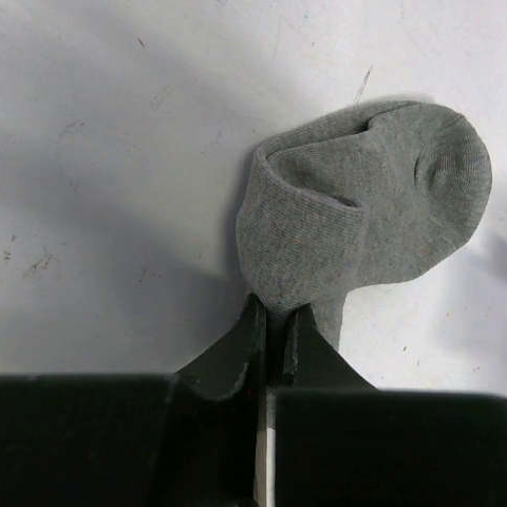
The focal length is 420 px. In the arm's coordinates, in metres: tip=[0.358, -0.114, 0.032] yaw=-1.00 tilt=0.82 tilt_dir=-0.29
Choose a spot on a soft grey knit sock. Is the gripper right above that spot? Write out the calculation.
Soft grey knit sock: pixel (324, 243)
Where the gripper would land: (249, 282)
Gap right in the picture ≈ 0.004 m
Gap up in the picture ≈ 0.027 m
Picture right, in the arm's axes = (cos(yaw), sin(yaw)) = (cos(-1.00), sin(-1.00)) = (0.540, -0.841)
Picture up, in the arm's axes = (-sin(yaw), cos(yaw)) = (0.841, 0.540)
Move = gap right · picture right + gap up · picture up = 0.004 · (0.540, -0.841) + 0.027 · (0.841, 0.540) = (0.025, 0.011) m
New position = tip + move = (0.358, -0.114) + (0.025, 0.011) = (0.383, -0.103) m
Distance to move = √(0.025² + 0.011²) = 0.027 m
Lined up (within 0.02 m)? 0.027 ≥ 0.02, so no
